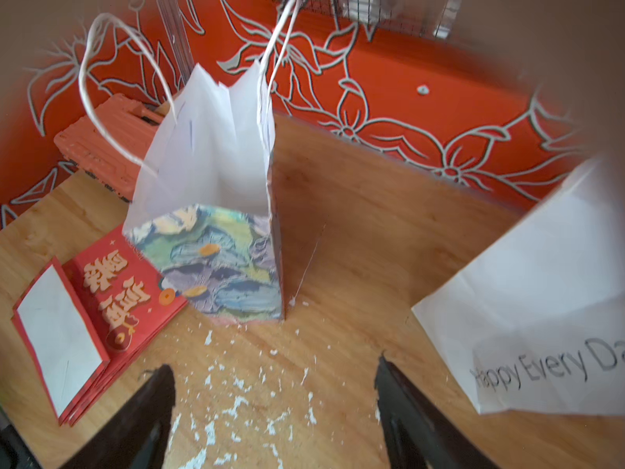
**Does the floral paper bag at (218, 227) lie left or right of the jaws?**
left

**How far does the TCP still need to travel forward to reach the level of the white paper bag at (542, 309) in centimetres? Just the number.**
12.5

**Say whether the arm needs to shift left or right to align with the white paper bag at (542, 309).**
right

**Determine the axial distance between the fingertips and the floral paper bag at (218, 227). Measure in centimetres. Just the number.**
12.8

